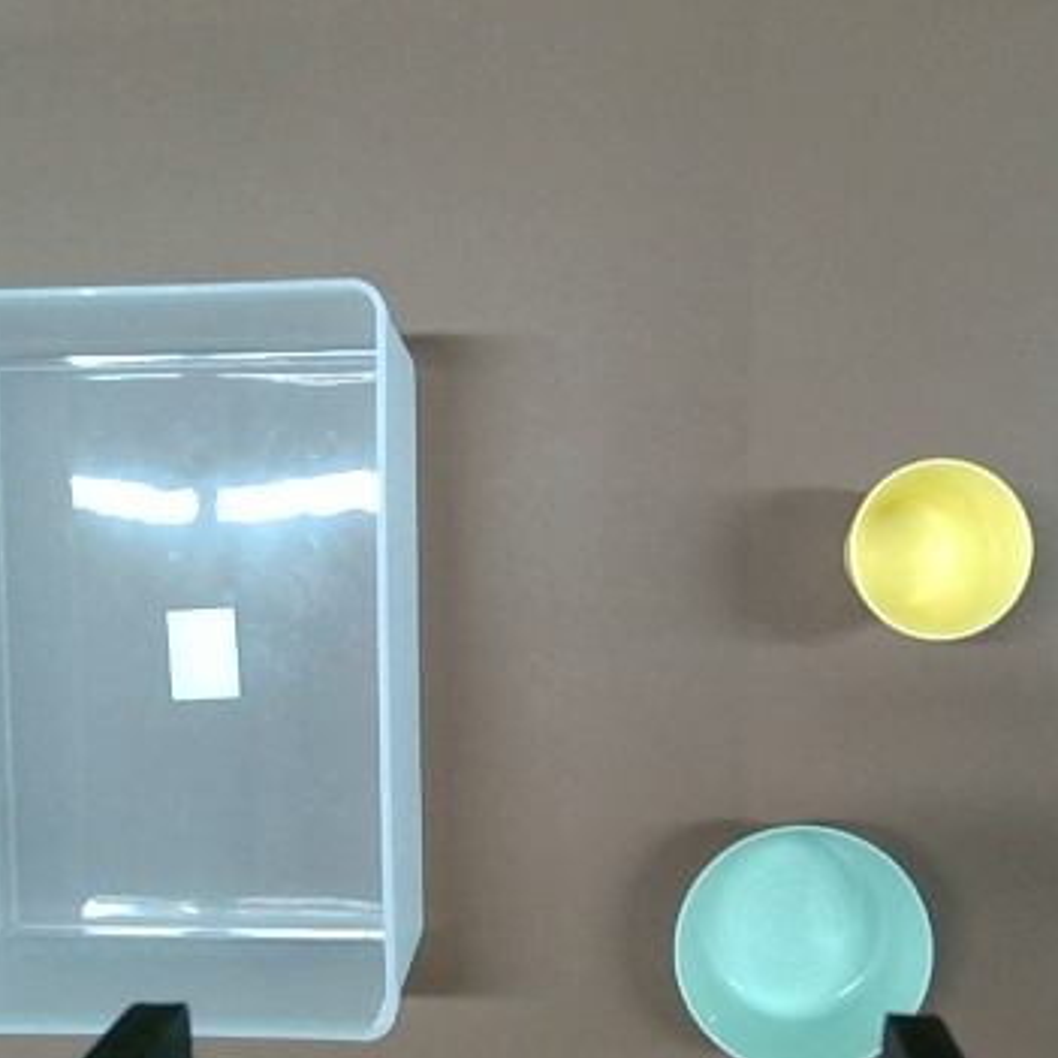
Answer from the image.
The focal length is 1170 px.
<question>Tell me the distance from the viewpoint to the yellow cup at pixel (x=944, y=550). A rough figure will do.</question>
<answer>~57 centimeters</answer>
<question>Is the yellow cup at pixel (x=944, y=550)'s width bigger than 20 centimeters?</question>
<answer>No</answer>
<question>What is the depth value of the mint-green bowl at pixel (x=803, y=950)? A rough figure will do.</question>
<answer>~59 centimeters</answer>
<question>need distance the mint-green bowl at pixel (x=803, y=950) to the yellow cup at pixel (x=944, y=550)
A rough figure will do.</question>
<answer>~21 centimeters</answer>
